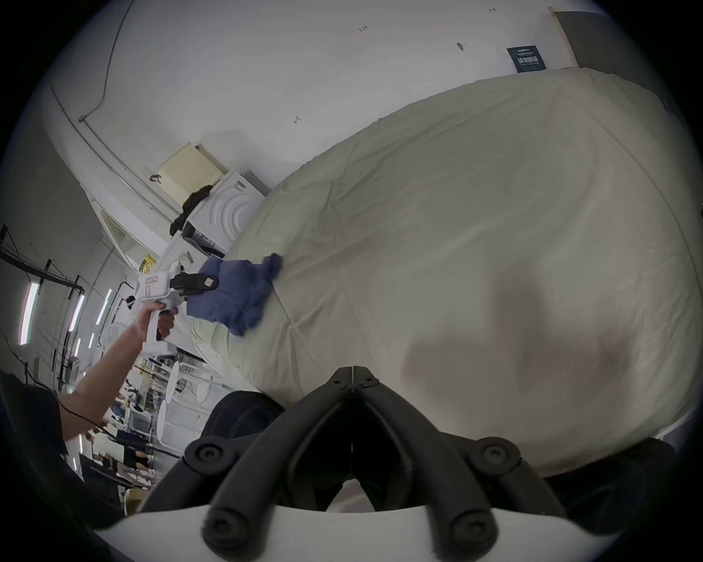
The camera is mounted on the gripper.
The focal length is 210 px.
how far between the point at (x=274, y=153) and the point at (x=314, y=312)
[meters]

1.414 meters

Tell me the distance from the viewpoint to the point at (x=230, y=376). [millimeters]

419 millimeters

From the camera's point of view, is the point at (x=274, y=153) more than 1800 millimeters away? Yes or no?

No

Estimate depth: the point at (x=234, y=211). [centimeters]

121.8 centimeters

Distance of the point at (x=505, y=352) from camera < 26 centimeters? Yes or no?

Yes

